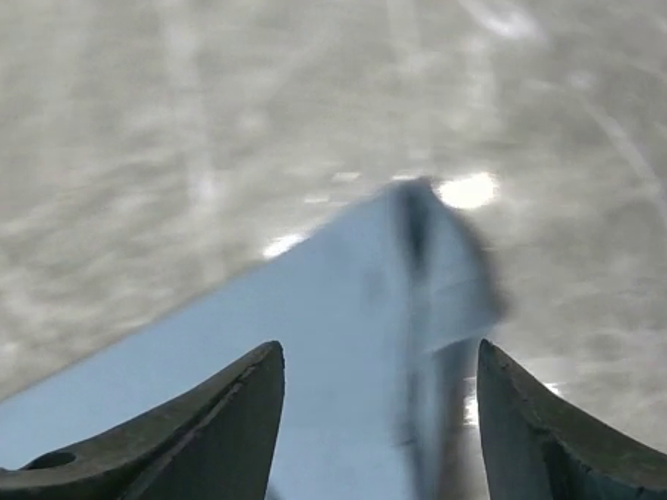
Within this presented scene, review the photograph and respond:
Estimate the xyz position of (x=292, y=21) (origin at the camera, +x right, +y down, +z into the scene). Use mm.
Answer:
(-16, -94, 248)

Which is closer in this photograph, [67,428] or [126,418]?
[126,418]

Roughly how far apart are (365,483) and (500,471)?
0.605ft

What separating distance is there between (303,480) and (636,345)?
0.587ft

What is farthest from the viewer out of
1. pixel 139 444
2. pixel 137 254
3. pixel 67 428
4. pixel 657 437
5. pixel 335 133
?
pixel 67 428

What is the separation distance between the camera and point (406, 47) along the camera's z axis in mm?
225

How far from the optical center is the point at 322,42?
242 mm

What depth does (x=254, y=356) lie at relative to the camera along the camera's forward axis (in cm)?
13.4

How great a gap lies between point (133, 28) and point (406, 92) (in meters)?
0.15

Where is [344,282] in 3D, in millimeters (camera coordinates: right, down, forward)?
(5, 15, 259)

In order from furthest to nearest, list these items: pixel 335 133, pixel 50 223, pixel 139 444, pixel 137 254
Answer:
pixel 50 223 → pixel 137 254 → pixel 335 133 → pixel 139 444

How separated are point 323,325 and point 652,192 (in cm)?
14.9

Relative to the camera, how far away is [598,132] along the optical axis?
0.19 m

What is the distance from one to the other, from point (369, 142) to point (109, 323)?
0.20 meters

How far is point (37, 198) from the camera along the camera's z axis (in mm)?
356

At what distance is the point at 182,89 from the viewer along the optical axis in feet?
0.93

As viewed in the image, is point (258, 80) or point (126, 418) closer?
point (258, 80)

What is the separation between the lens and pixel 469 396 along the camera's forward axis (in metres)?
0.24

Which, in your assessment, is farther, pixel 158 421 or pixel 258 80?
pixel 258 80

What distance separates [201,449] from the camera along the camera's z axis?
0.09 m

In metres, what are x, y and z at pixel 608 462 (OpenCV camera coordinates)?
(0.035, 0.027, 0.069)

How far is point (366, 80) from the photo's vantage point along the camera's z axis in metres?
0.24

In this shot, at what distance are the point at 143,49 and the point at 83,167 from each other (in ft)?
0.26
